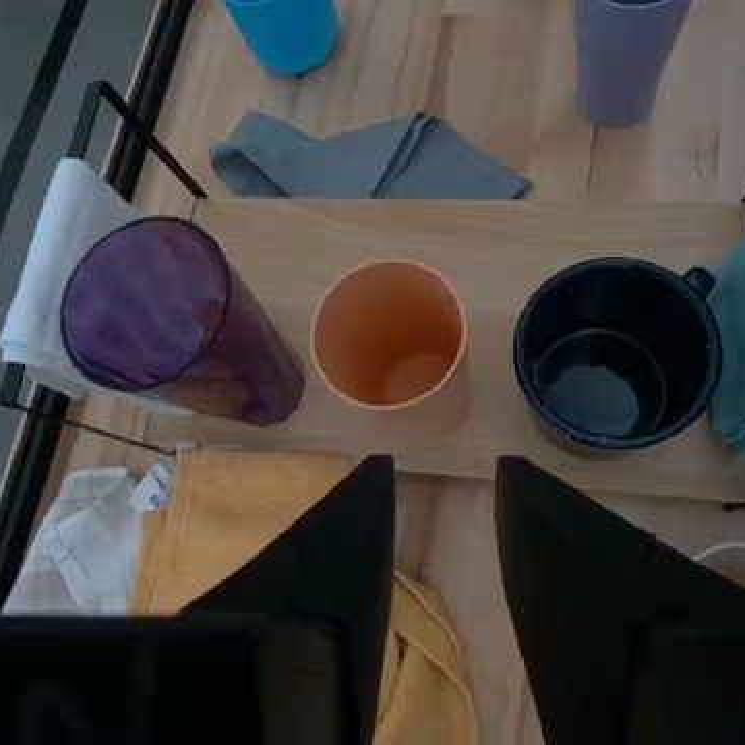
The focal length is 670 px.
The width of the dark purple tumbler at [172, 338] is 3 in.
The actual length of the dark purple tumbler at [172, 338] is close to 5 in.
From where the picture was taken, the dark purple tumbler at [172, 338] is about 15 in away.
